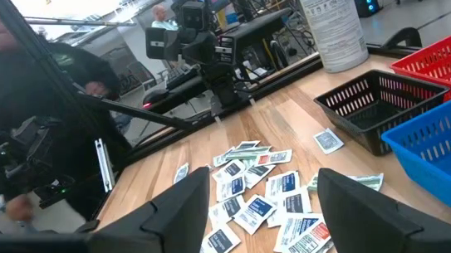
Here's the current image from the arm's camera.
Q1. Which side of the black bin at [383, 98] do I nudge, right or left, so it ends up farther from the middle of the image?
A1. left

Q2. Swinging the camera right or left: which one points it more away from the black bin at [383, 98]?
A2. left

